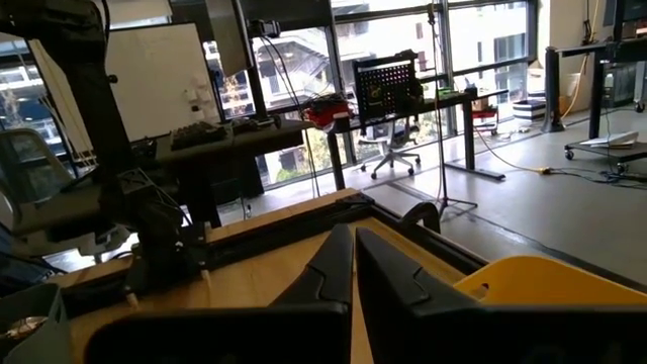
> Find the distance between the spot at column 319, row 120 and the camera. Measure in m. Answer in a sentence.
From the lens, the spot at column 319, row 120 is about 2.56 meters away.
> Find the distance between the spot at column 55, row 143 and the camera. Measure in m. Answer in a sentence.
From the lens, the spot at column 55, row 143 is about 2.55 meters away.
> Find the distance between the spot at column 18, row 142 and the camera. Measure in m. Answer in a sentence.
From the lens, the spot at column 18, row 142 is about 2.13 meters away.
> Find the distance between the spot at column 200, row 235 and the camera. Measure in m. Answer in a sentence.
From the lens, the spot at column 200, row 235 is about 0.58 meters away.
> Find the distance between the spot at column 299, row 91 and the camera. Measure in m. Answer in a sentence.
From the lens, the spot at column 299, row 91 is about 3.52 meters away.
